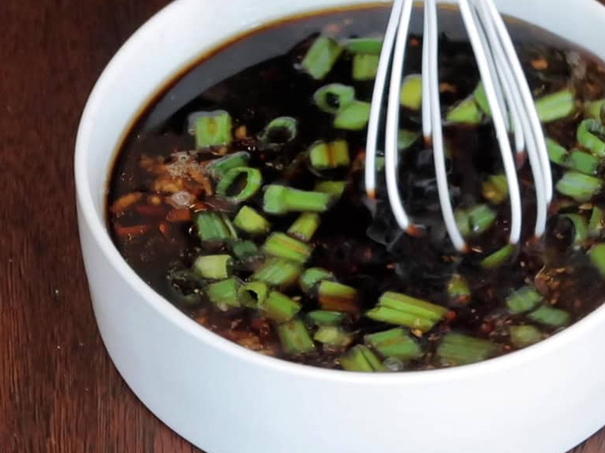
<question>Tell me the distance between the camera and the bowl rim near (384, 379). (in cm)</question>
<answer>43.0 centimetres</answer>
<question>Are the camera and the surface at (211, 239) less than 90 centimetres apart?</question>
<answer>yes</answer>
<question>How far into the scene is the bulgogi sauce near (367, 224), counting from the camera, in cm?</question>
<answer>50.1 centimetres</answer>
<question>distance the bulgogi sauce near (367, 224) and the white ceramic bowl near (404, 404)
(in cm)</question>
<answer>7.6 centimetres</answer>
